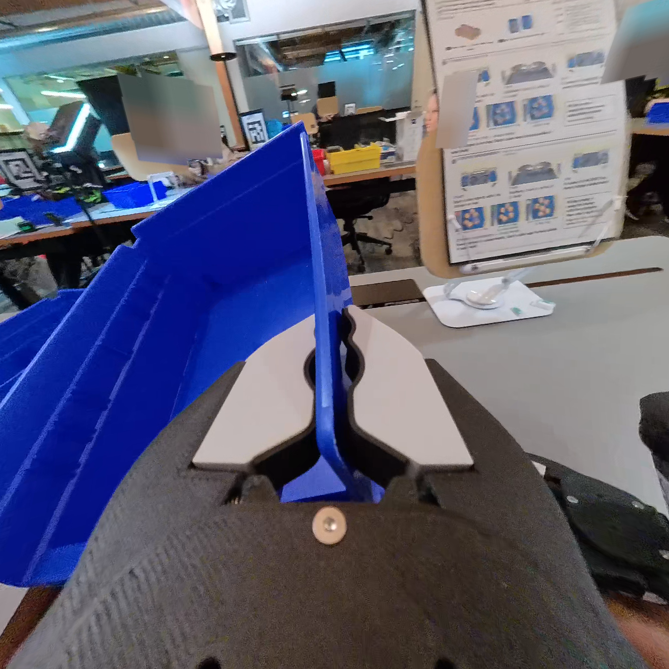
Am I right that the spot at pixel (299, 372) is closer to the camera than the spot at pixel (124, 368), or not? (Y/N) Y
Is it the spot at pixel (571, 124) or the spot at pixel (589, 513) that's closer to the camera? the spot at pixel (589, 513)
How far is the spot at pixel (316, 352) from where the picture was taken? 9.4 cm
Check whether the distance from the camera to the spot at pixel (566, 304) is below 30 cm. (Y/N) N
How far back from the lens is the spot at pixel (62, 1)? 458.0 cm
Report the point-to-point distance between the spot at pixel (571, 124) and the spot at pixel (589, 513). 54.9 cm
